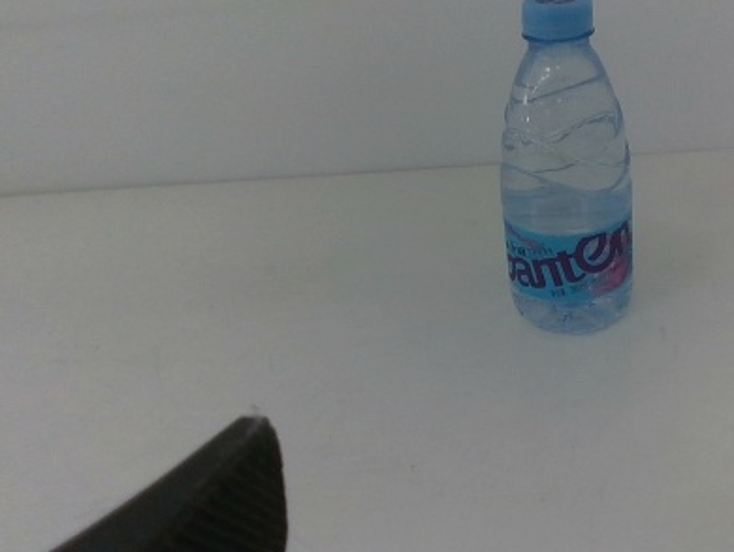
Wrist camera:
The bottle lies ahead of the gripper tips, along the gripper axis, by 0.282 meters.
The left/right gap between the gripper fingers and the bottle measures 0.024 meters to the right.
